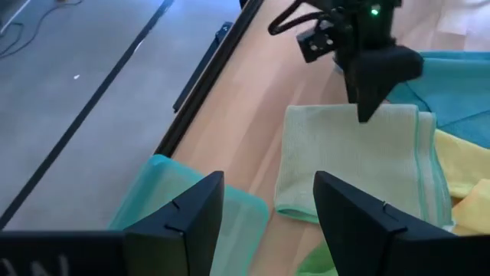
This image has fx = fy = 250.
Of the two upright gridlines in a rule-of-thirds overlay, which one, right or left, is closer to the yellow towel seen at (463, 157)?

right

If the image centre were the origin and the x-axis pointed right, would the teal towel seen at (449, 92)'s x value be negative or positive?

positive

